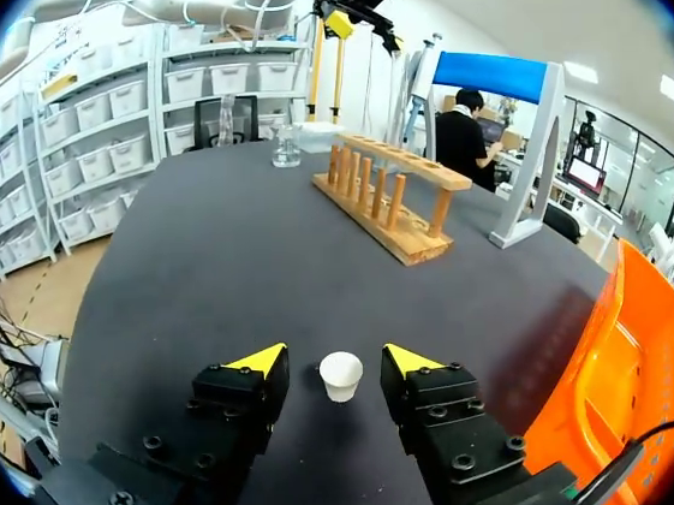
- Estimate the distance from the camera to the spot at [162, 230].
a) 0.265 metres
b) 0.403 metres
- a
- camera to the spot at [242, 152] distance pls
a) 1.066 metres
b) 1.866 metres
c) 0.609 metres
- c
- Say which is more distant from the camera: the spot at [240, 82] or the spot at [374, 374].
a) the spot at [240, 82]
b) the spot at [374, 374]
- a
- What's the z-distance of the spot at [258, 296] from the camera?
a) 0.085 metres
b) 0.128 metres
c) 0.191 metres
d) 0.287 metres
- c
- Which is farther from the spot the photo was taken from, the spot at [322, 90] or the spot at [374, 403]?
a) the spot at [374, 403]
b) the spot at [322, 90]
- b
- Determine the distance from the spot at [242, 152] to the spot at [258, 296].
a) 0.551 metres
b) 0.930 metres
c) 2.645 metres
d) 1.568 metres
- a
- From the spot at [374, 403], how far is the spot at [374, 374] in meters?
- 0.020 metres
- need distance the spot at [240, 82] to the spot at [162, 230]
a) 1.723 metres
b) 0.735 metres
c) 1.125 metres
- a
